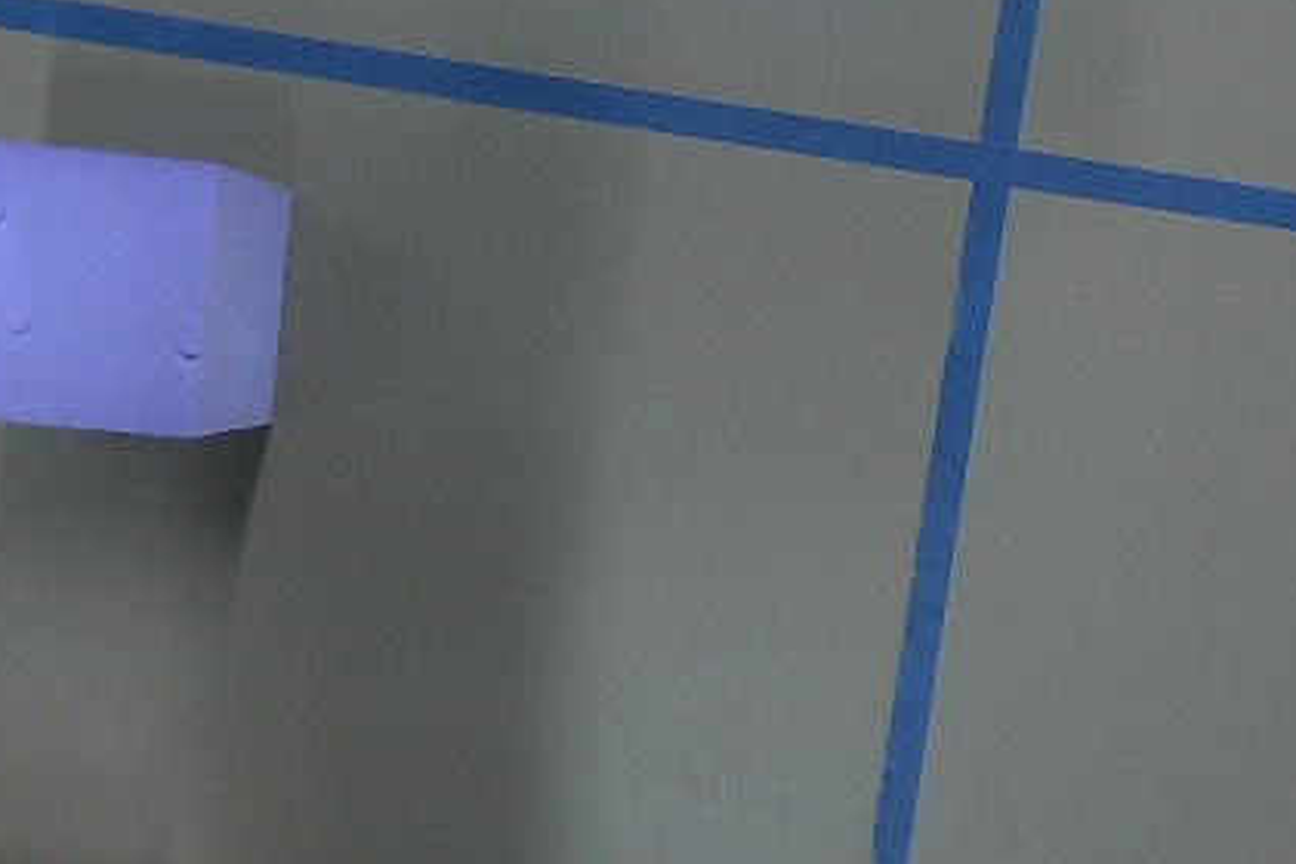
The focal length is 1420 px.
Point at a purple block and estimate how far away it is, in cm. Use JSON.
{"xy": [100, 291], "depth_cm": 30.8}
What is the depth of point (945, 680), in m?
0.371
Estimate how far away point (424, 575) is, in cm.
36.8
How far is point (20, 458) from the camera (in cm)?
36.5
